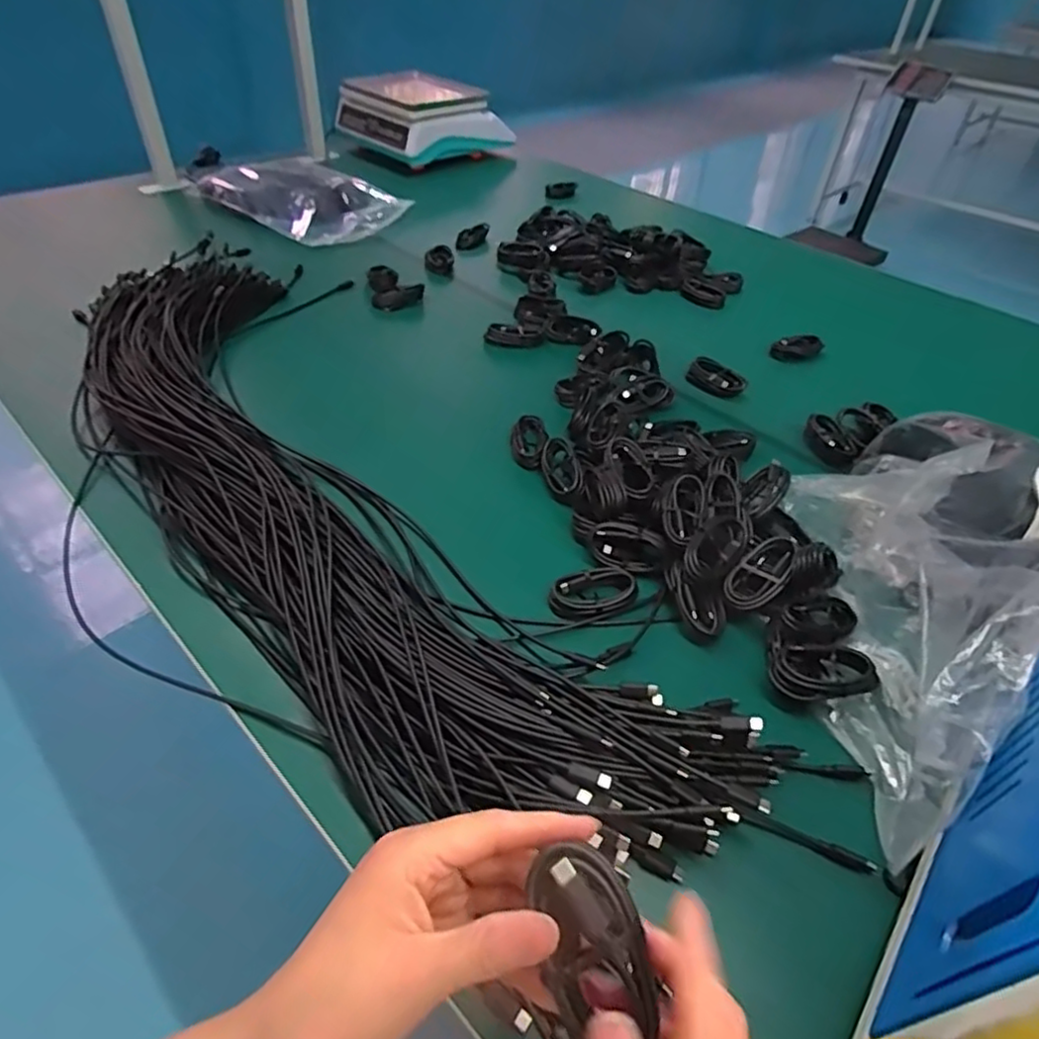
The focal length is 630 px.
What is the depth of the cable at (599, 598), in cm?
54.7
